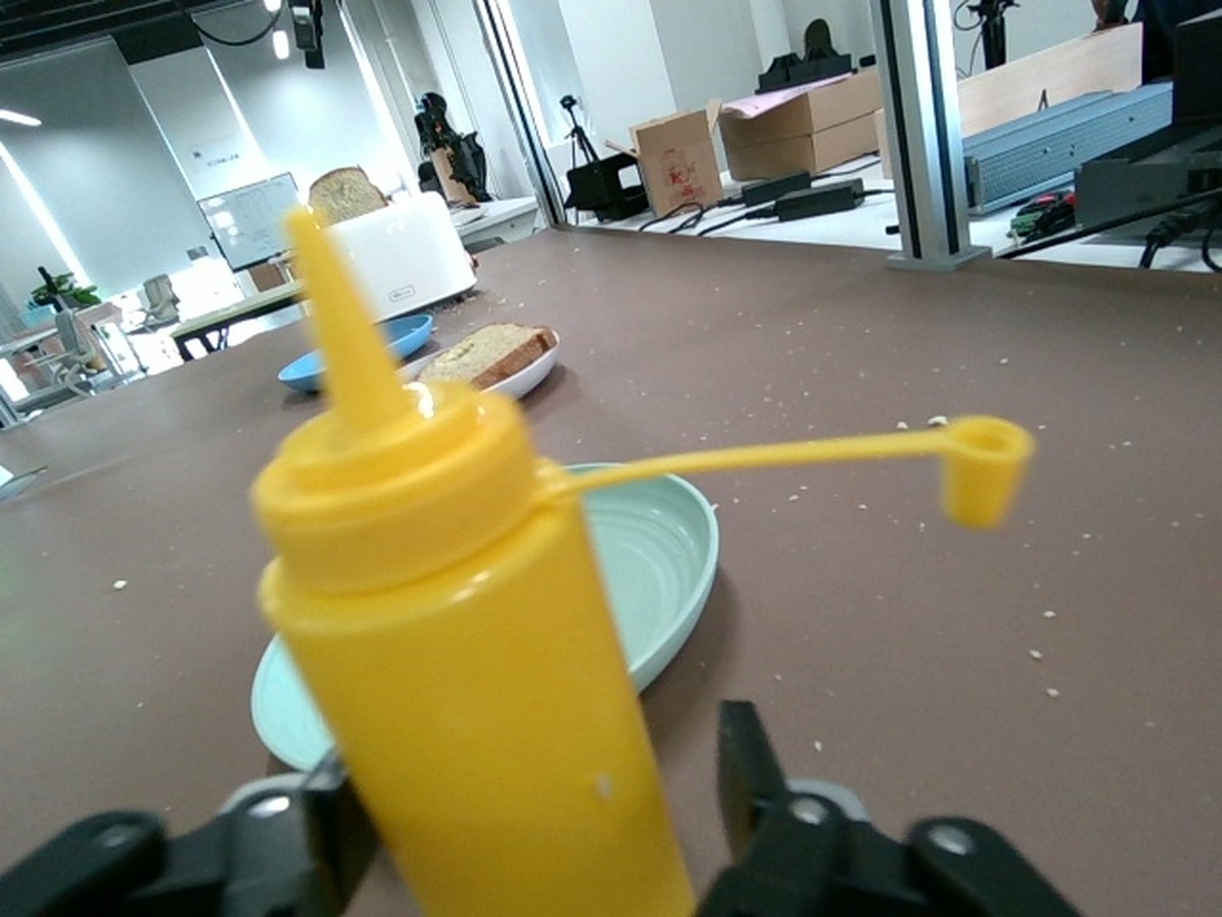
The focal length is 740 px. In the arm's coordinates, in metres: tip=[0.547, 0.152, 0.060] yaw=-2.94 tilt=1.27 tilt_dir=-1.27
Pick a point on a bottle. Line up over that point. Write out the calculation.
Bottle: at (430, 593)
Going straight down, the gripper lands at: (650, 913)
Gap right in the image ~ 0.011 m, ignoring height (the point only appears left of the landing spot because of the viewpoint)
Gap up in the image ~ -0.051 m, ignoring height (the point only appears above the landing spot because of the viewpoint)
Image right, in the arm's axes = (cos(yaw), sin(yaw)) = (cos(-2.94), sin(-2.94)) = (-0.980, -0.200)
Image up, in the arm's axes = (-sin(yaw), cos(yaw)) = (0.200, -0.980)
Move = gap right * image right + gap up * image up = 0.011 * (-0.980, -0.200) + (-0.051) * (0.200, -0.980) = (-0.021, 0.048) m
New position = tip + move = (0.547, 0.152) + (-0.021, 0.048) = (0.526, 0.200) m
Distance to move = sqrt((-0.021)**2 + 0.048**2) = 0.052 m
Lined up before moving (within 0.02 m)? 0.052 >= 0.02, so no
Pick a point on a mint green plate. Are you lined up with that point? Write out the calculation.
Mint green plate: at (655, 535)
Going straight down, the gripper lands at: (650, 913)
Gap right in the image ~ 0.016 m
Gap up in the image ~ 0.163 m
Image right, in the arm's axes = (cos(yaw), sin(yaw)) = (cos(-2.94), sin(-2.94)) = (-0.980, -0.200)
Image up, in the arm's axes = (-sin(yaw), cos(yaw)) = (0.200, -0.980)
Move = gap right * image right + gap up * image up = 0.016 * (-0.980, -0.200) + 0.163 * (0.200, -0.980) = (0.017, -0.163) m
New position = tip + move = (0.547, 0.152) + (0.017, -0.163) = (0.564, -0.011) m
Distance to move = sqrt(0.017**2 + (-0.163)**2) = 0.164 m
Lined up (within 0.02 m)? 0.164 >= 0.02, so no
